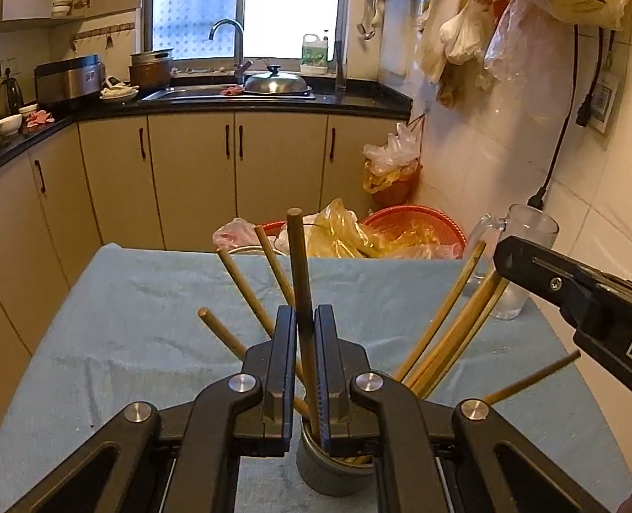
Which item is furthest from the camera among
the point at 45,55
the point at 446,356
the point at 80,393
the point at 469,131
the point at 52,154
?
the point at 45,55

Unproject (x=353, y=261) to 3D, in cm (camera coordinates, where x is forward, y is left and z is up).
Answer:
(52.0, -5.7, -0.8)

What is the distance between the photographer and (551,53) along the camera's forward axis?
423mm

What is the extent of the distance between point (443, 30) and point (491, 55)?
0.284m

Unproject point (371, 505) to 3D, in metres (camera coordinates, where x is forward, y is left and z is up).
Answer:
(0.233, -0.050, -0.217)

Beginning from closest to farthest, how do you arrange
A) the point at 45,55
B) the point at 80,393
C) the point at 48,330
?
1. the point at 80,393
2. the point at 48,330
3. the point at 45,55

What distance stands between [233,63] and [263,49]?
18.7 centimetres

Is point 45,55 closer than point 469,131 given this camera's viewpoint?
No

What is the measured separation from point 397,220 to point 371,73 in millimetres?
1107

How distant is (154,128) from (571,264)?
4.619 ft

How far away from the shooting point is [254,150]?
1290 millimetres

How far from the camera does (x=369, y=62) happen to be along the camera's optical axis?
5.133ft

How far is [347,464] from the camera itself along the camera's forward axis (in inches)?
7.32

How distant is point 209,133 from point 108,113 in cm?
46.0

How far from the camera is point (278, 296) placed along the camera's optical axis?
0.442 metres

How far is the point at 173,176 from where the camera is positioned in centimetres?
131.9

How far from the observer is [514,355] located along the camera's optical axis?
37.8 centimetres

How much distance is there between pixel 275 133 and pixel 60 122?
897 millimetres

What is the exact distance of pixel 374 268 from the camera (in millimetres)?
511

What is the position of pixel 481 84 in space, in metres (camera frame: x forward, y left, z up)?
(0.708, -0.430, 0.430)

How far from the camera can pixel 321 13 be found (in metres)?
1.495

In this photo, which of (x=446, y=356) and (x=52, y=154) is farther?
(x=52, y=154)

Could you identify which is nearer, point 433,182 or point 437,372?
point 437,372
